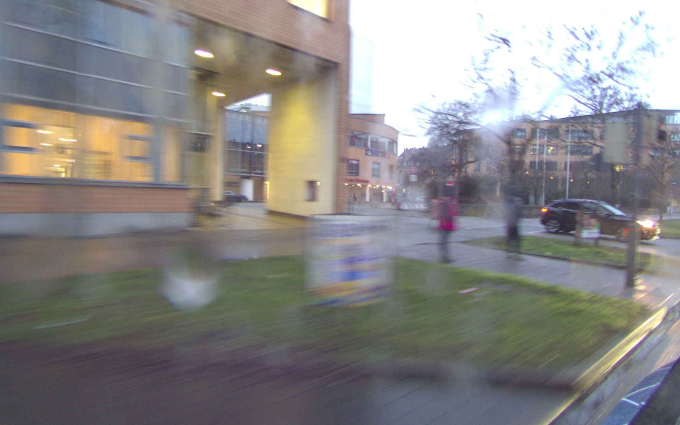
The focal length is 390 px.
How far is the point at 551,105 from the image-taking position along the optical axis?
1154cm

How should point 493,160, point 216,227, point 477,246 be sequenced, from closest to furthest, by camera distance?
1. point 477,246
2. point 216,227
3. point 493,160

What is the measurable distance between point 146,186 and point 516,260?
10112 mm

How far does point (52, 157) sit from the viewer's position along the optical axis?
978 centimetres

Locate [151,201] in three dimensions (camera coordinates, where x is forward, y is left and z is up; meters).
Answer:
(11.21, 5.52, 0.30)

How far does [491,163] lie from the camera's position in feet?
106

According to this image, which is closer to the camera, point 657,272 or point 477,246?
point 657,272

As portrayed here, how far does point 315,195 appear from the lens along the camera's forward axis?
1821cm

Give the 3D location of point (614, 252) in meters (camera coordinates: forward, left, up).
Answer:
(11.16, -7.48, -1.04)

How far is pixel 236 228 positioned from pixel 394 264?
697cm

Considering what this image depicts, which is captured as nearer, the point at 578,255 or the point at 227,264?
the point at 227,264

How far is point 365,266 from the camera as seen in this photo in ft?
25.4

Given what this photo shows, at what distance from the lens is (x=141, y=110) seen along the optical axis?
11005 millimetres

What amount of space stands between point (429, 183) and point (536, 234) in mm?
18986

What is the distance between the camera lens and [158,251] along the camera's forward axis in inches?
322

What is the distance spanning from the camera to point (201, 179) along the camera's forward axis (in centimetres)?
1727

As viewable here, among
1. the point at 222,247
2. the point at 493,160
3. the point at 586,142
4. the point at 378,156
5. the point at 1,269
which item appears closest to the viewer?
the point at 1,269

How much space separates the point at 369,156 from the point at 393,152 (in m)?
7.53

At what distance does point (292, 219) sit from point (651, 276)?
1228 centimetres

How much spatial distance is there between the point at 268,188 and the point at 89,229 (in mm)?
10530

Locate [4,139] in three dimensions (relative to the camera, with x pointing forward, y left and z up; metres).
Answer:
(12.51, 11.21, 2.34)

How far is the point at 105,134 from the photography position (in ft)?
47.6

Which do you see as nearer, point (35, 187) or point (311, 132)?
point (35, 187)
